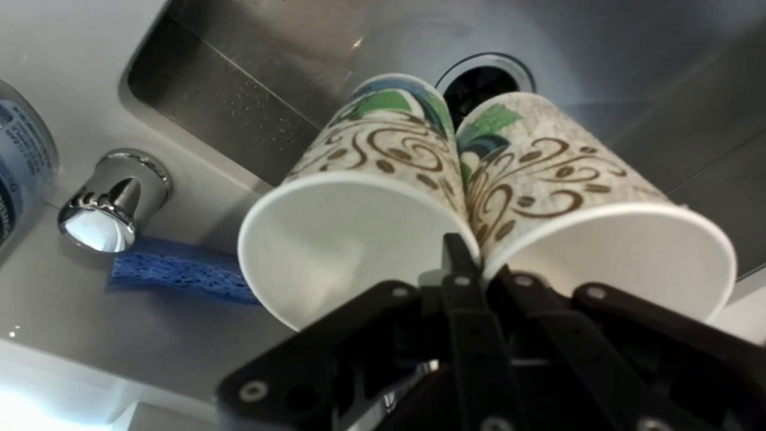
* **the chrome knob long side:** 3 in.
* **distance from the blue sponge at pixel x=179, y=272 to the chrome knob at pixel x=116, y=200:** 2 in.
